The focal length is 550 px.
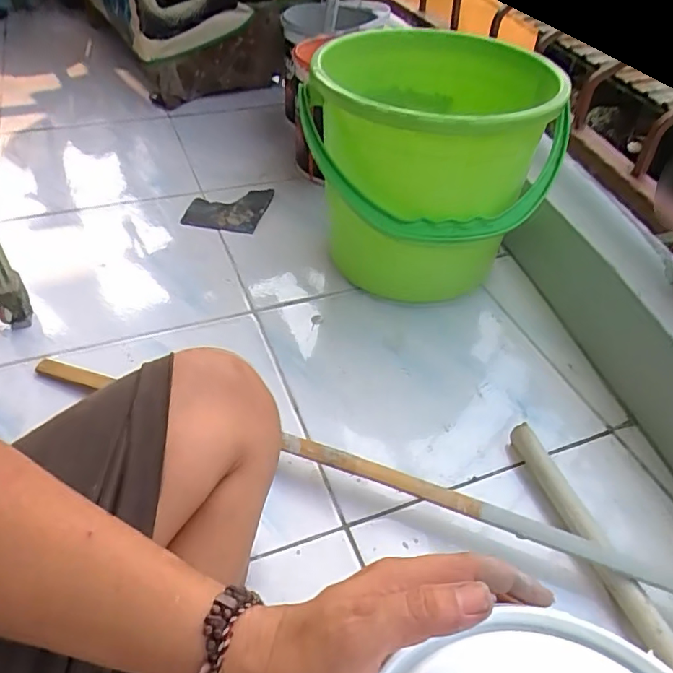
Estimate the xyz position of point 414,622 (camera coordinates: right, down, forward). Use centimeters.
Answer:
(3.2, 11.7, 22.6)

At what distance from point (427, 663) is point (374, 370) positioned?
0.425 m

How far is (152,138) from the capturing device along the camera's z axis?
1190mm

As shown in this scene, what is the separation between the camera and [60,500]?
0.267 metres

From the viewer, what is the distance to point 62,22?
1.690 metres

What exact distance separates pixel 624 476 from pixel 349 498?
286mm

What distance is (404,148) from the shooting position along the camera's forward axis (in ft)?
2.009

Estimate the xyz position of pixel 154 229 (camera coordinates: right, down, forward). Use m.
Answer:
(-0.264, -0.155, 0.803)

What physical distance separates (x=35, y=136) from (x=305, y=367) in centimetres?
151.2

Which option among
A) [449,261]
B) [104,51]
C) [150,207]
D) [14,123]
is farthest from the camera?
[104,51]

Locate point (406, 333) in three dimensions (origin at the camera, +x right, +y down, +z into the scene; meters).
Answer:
(0.086, -0.003, 0.678)

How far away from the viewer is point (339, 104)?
23.55 inches

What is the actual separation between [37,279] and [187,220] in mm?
225

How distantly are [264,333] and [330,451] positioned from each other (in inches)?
8.66

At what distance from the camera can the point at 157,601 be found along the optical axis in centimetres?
24.8

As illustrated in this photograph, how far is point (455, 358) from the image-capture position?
64.5cm

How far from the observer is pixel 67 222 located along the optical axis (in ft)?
2.681

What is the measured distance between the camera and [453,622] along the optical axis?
22.8cm

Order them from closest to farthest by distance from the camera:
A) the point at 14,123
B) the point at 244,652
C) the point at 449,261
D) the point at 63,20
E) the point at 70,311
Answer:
the point at 244,652 → the point at 449,261 → the point at 70,311 → the point at 14,123 → the point at 63,20

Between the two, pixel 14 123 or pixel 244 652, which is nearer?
pixel 244 652

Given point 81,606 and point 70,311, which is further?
point 70,311

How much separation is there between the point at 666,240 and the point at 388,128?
0.333 m

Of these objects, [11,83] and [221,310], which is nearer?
[221,310]
